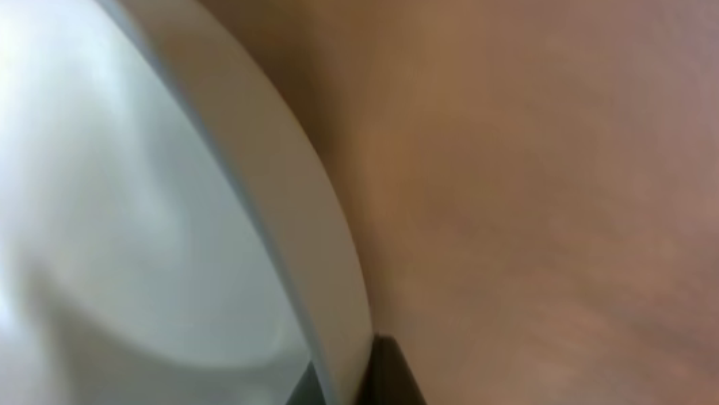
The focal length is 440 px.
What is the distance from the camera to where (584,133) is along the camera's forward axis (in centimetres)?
14.5

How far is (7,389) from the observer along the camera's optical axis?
0.488 ft

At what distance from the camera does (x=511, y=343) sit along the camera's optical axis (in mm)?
176

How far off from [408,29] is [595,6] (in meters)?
0.060

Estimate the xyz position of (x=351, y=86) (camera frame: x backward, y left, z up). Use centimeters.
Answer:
(-17.6, 0.3, 4.7)

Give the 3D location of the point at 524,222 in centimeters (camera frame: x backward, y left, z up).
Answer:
(-16.1, -6.0, -0.7)

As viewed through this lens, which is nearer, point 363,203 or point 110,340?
point 110,340

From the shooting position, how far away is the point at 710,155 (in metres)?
0.132

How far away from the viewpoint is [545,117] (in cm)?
14.8

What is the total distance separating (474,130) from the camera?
15.9cm

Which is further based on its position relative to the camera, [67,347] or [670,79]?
[67,347]

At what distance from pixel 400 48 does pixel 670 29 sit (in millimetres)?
83

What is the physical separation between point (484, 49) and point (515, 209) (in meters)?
0.057

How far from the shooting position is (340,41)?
6.78 inches

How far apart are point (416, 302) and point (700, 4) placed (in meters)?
0.137

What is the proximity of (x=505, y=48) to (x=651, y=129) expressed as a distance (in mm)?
51

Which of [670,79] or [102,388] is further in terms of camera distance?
[102,388]

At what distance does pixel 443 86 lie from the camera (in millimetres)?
160

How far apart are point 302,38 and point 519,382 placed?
165 millimetres

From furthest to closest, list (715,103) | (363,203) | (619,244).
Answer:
(363,203)
(619,244)
(715,103)

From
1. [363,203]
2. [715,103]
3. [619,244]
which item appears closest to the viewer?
[715,103]

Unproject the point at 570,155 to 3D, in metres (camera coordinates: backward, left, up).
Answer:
(-0.148, -0.070, 0.016)

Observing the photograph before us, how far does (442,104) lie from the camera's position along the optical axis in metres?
0.162
